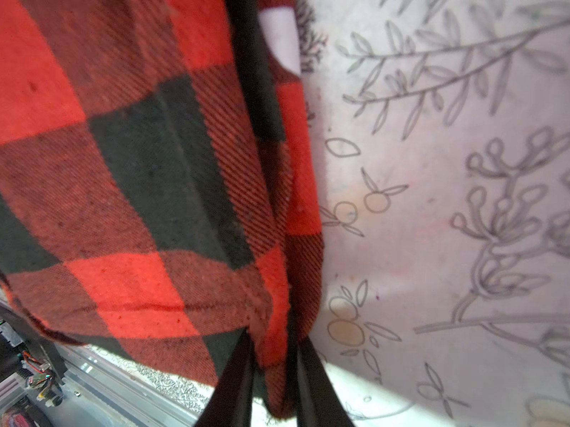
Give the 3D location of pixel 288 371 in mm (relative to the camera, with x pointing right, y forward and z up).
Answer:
(1, 82, -50)

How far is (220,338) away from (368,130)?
86 millimetres

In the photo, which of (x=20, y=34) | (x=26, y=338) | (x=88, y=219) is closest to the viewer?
(x=20, y=34)

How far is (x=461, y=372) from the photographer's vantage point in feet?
0.248

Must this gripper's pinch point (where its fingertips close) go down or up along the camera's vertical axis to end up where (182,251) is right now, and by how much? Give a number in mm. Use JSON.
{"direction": "up", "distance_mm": 37}

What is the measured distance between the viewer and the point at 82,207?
7.1 cm

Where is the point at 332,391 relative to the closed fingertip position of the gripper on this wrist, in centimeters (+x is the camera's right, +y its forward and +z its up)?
(1.8, -2.9, 0.4)

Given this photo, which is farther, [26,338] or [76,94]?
[26,338]

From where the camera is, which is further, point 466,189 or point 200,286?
point 200,286

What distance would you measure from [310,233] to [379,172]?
2.5cm

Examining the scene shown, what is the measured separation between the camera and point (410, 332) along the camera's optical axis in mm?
77

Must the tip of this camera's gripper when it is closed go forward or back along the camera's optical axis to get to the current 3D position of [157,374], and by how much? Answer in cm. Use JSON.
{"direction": "forward", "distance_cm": 7.9}

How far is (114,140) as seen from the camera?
59 mm

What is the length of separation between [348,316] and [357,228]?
32 mm

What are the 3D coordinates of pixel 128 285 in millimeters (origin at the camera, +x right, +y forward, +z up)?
(-59, 89, -26)

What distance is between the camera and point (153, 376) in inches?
7.06

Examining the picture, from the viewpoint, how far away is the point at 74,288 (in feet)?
0.306

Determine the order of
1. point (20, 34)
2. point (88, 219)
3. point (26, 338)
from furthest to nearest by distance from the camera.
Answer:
point (26, 338)
point (88, 219)
point (20, 34)

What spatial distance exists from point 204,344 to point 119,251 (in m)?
0.048

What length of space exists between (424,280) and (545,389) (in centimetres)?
3.9

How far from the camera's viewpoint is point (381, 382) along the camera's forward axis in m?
0.090

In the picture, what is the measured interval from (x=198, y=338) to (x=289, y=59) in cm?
9.7

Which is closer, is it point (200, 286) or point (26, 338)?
point (200, 286)

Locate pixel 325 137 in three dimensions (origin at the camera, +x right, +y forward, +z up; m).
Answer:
(0.011, 0.066, 0.019)

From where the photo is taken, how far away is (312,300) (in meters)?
0.084

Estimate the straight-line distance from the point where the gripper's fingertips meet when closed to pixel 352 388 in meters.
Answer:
0.036

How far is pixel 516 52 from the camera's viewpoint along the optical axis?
0.046m
